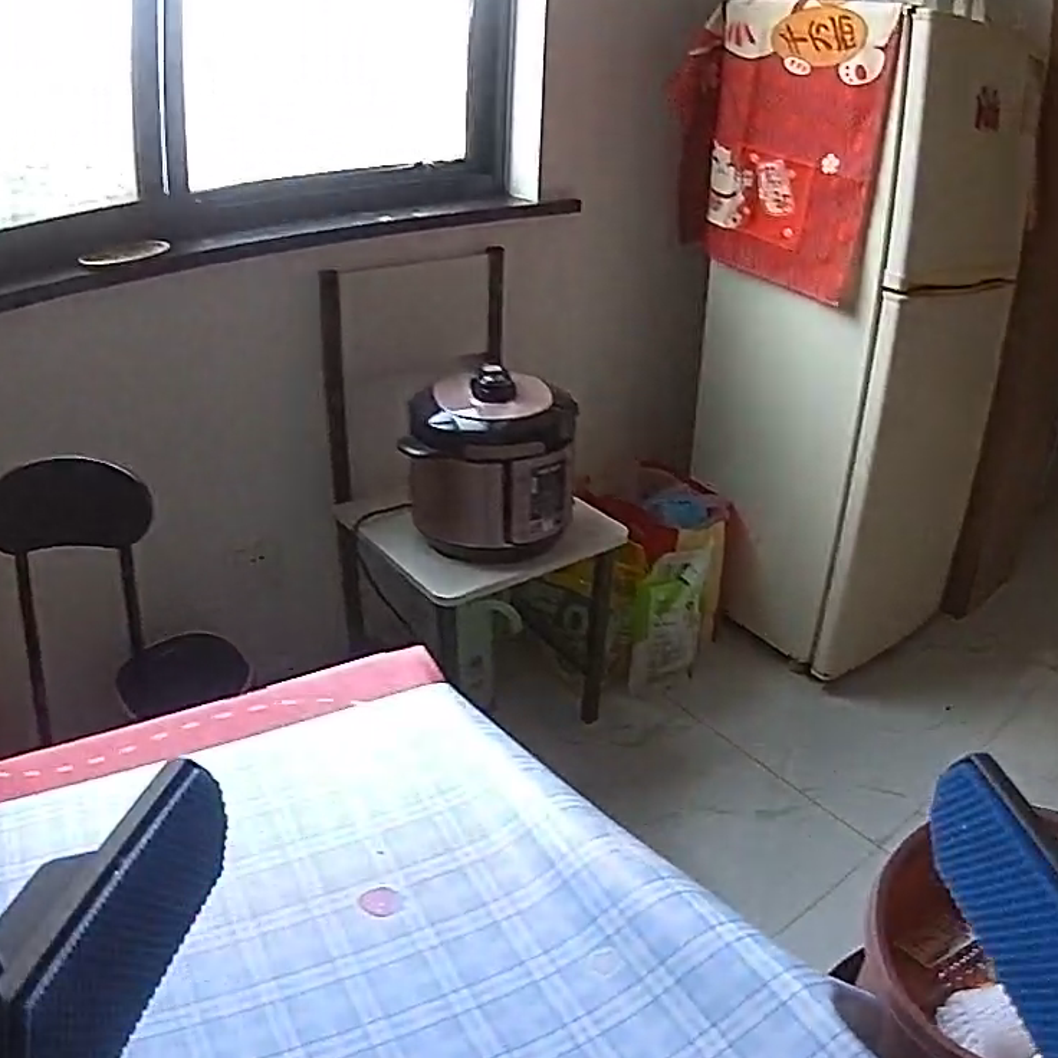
**Is the pressure cooker at <489, 440> too wide for a parallel gripper with a 500 mm stroke?**
No.

**To get the pressure cooker at <489, 440> over to the fridge at <840, 427>, would it have to go right or left in the image?**
Right.

